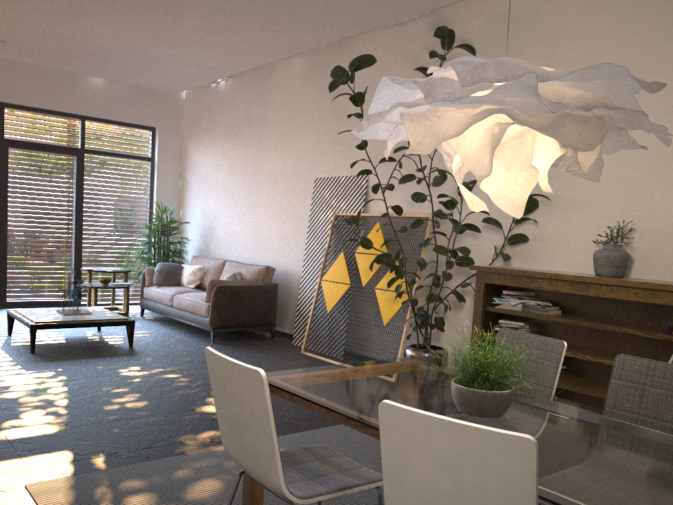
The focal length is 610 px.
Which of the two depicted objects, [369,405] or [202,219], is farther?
[202,219]

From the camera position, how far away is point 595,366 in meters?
4.58

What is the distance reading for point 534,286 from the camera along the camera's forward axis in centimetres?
458

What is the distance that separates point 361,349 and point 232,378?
13.7 ft

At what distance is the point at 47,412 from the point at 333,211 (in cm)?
384

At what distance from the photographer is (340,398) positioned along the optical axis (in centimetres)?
236

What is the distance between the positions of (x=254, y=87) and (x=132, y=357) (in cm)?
425

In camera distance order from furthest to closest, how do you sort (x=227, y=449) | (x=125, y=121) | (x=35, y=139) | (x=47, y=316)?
(x=125, y=121), (x=35, y=139), (x=47, y=316), (x=227, y=449)

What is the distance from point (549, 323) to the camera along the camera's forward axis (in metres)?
4.89

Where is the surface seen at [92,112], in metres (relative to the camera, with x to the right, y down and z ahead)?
(-3.69, -2.10, 9.35)

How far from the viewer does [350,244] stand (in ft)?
21.9

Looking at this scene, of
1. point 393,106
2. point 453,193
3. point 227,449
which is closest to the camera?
point 393,106

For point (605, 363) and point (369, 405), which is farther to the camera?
point (605, 363)

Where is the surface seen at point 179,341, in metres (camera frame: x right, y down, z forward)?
(-1.83, 1.04, 7.08)

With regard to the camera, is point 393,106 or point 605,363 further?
point 605,363

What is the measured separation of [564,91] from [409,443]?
120 cm

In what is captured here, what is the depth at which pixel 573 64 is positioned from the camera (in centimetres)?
488

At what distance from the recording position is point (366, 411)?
7.23 ft

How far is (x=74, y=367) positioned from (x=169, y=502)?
305cm

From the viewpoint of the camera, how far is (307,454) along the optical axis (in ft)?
7.97

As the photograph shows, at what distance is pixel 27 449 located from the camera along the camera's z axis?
3.48 metres

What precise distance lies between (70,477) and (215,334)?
4.03 m

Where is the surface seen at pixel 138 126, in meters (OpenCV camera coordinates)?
(-3.17, -2.01, 9.91)
